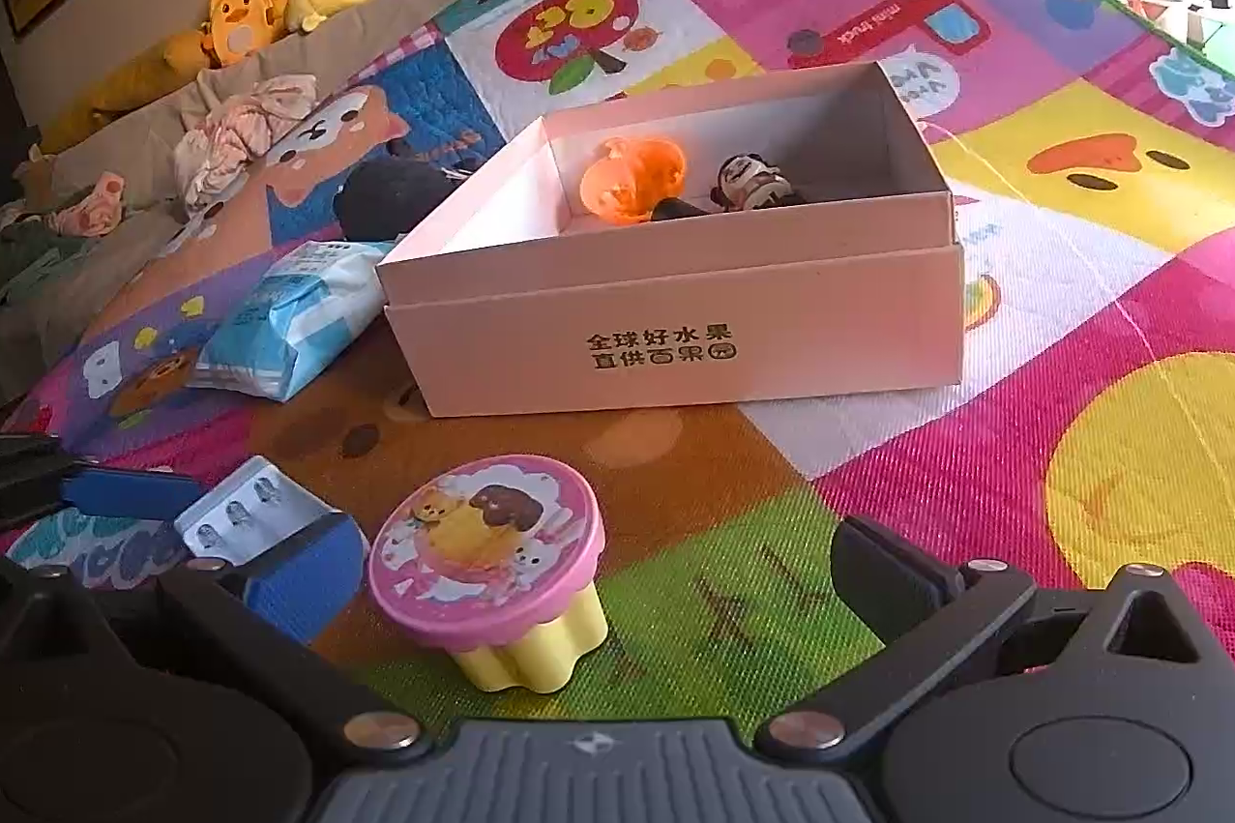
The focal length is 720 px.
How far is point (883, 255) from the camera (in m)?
0.201
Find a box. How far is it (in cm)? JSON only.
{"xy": [522, 303], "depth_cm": 24.2}
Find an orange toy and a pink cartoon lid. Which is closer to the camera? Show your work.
Orange toy: at (634, 176), depth ≈ 39.7 cm
Pink cartoon lid: at (489, 551), depth ≈ 15.1 cm
Depths: 15.1 < 39.7
Closer: pink cartoon lid
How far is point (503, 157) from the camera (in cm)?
35.5
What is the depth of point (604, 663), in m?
0.169
